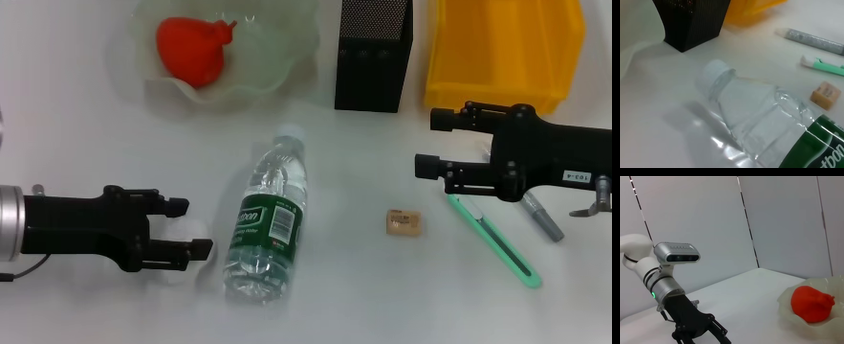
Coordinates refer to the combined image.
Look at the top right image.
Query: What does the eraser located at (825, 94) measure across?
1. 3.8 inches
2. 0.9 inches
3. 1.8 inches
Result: 2
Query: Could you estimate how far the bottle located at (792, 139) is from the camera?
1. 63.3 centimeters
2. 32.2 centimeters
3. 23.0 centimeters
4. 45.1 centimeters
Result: 3
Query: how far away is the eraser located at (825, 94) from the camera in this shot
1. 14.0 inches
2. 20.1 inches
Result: 1
